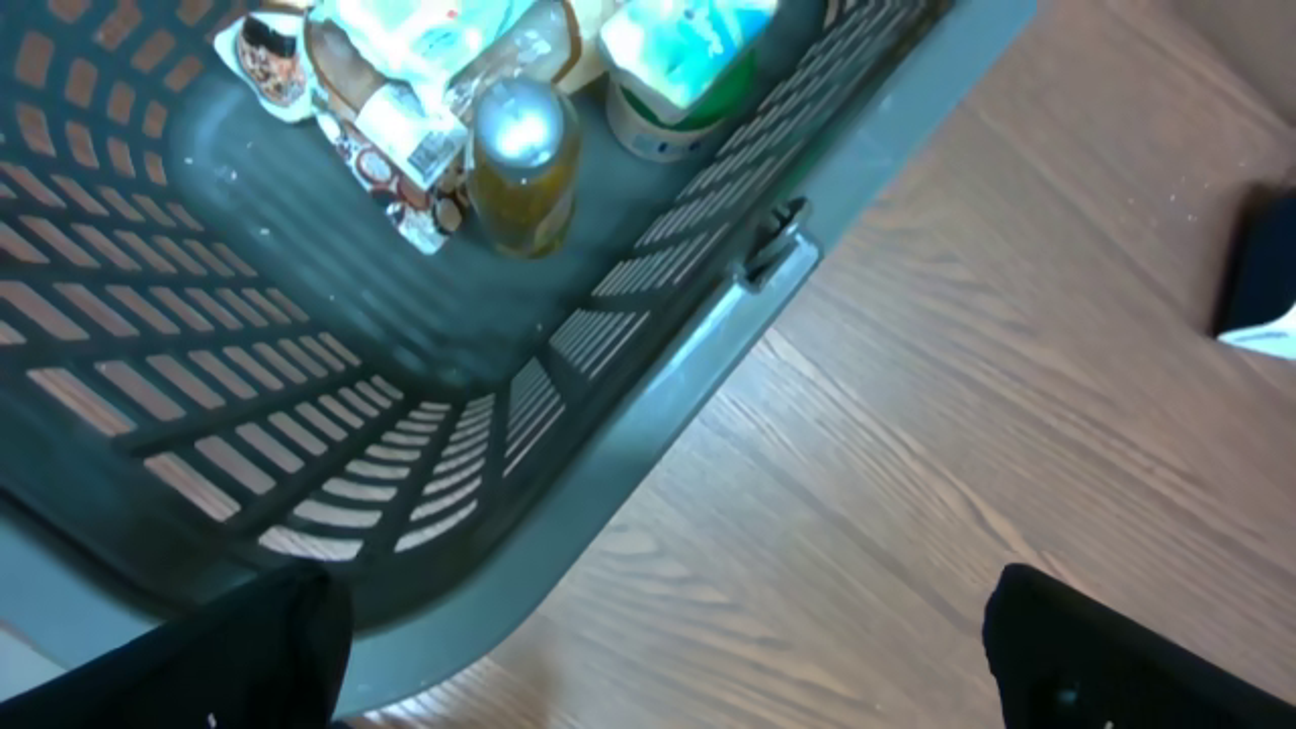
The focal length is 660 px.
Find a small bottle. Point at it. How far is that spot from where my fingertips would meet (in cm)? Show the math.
Where the fingertips would meet: pixel (643, 599), depth ≈ 9.5 cm
Small bottle: pixel (523, 152), depth ≈ 22.6 cm
Forward = object depth - fingertip depth = 22.6 - 9.5 = 13.1 cm
Right of the fingertips ≈ -4.3 cm
Down from the fingertips ≈ -10.7 cm
Total distance = sqrt(forward^2 + right^2 + down^2) = sqrt(13.1^2 + (-4.3)^2 + (-10.7)^2) = 17.5 cm
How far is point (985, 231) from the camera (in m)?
0.463
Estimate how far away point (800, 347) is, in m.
0.445
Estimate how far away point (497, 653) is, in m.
0.421
